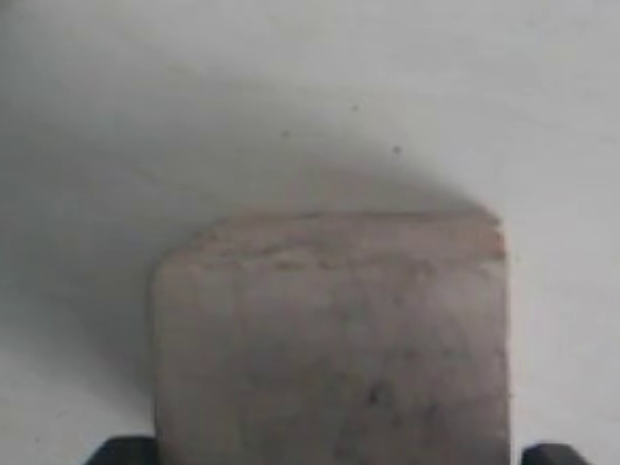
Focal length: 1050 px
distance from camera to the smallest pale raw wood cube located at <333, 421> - 107 mm
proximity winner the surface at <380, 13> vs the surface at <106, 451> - The surface at <106, 451>
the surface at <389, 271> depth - 106 mm
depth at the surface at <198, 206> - 153 mm
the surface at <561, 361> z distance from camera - 148 mm
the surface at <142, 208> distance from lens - 154 mm
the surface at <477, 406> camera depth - 105 mm
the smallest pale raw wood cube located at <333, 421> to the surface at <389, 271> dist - 16 mm
